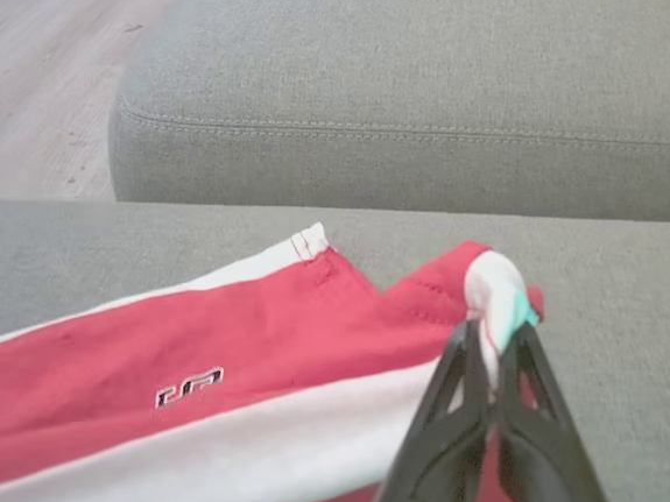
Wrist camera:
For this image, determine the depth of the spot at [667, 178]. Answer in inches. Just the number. 15.7
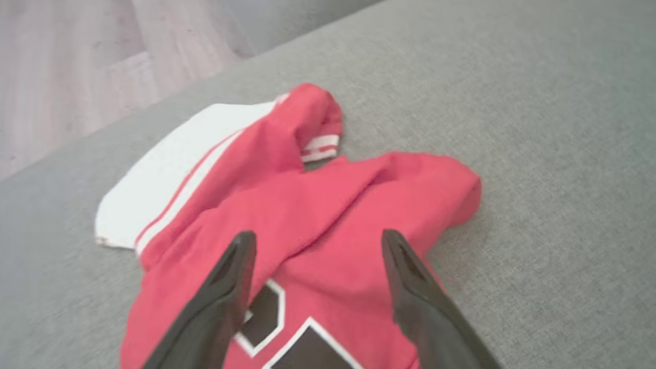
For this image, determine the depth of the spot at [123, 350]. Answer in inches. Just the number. 5.7
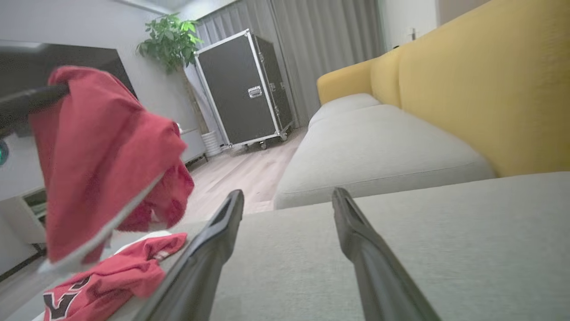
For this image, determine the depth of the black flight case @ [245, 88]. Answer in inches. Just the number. 100.2
